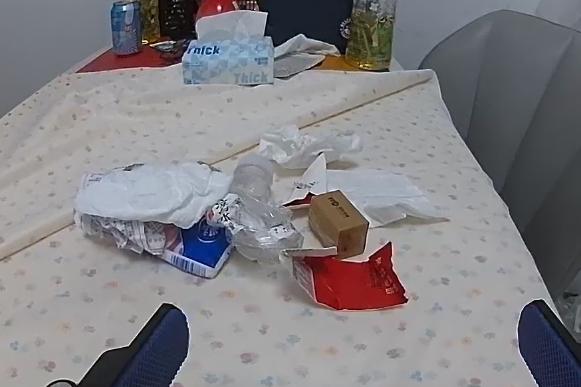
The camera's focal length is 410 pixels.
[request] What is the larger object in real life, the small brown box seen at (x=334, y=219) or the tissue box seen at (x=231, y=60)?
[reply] tissue box
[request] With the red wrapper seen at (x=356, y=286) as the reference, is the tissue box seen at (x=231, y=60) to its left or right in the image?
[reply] left
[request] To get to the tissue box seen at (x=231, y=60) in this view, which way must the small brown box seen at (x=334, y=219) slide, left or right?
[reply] left
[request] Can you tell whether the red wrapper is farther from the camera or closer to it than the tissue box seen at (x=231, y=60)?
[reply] closer
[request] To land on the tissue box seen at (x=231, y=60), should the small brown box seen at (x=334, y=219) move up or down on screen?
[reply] up
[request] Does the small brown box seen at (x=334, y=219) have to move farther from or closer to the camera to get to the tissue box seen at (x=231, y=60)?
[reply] farther
